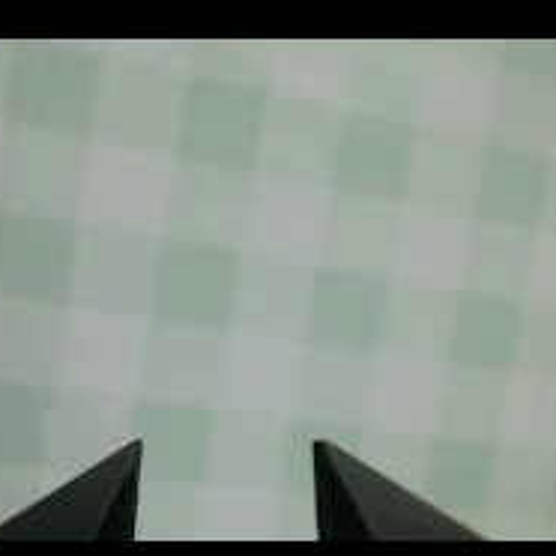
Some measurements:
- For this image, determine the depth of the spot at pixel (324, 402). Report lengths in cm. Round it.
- It's 37 cm away.
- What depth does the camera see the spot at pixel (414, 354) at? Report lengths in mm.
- About 382 mm.
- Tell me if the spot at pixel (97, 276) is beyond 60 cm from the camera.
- No.
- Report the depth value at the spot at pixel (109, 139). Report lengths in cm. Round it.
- The camera is 34 cm from the spot at pixel (109, 139).
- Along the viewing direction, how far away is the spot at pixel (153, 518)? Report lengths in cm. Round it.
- About 34 cm from the camera.
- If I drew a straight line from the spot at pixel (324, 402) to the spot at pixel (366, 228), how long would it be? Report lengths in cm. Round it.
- approx 10 cm
